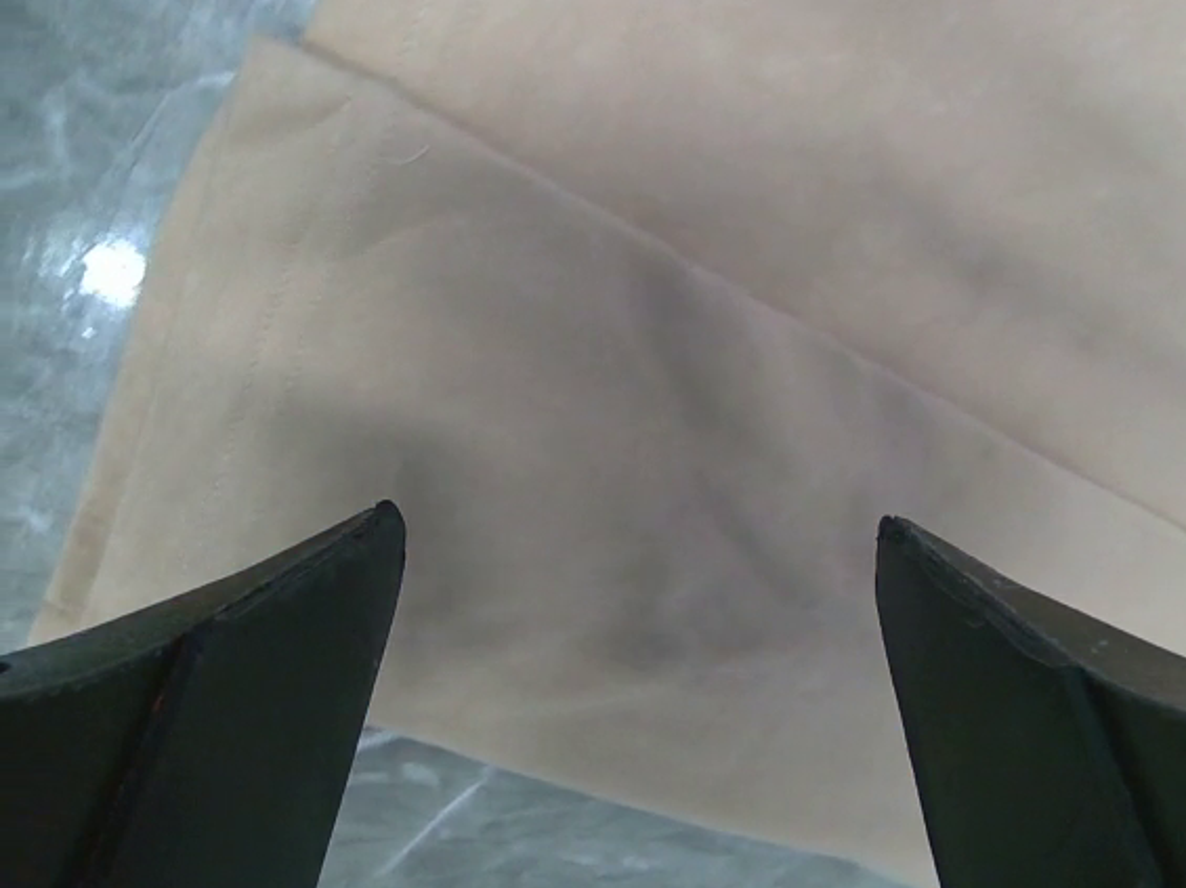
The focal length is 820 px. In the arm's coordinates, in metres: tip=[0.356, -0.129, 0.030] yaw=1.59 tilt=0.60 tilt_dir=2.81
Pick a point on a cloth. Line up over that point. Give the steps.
Cloth: at (641, 471)
Spot straight below the gripper: (619, 492)
Offset right in the image: about 0.004 m
Offset up in the image: about 0.004 m
Image right, in the arm's axes = (cos(yaw), sin(yaw)) = (cos(1.59), sin(1.59)) = (-0.019, 1.000)
Image up, in the arm's axes = (-sin(yaw), cos(yaw)) = (-1.000, -0.019)
Move = offset right * image right + offset up * image up = 0.004 * (-0.019, 1.000) + 0.004 * (-1.000, -0.019) = (-0.004, 0.004) m
New position = tip + move = (0.356, -0.129) + (-0.004, 0.004) = (0.352, -0.125) m
Distance to move = sqrt((-0.004)^2 + 0.004^2) = 0.006 m
Lined up already (within 0.02 m)? 0.006 < 0.02, so yes
